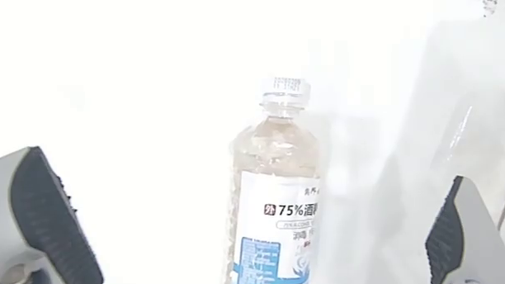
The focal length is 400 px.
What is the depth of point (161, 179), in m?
0.32
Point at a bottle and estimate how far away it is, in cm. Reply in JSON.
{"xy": [273, 156], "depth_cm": 25.7}
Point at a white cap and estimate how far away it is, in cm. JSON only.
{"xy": [291, 92], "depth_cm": 26.1}
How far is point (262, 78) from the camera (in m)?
0.30
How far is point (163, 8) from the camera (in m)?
0.30
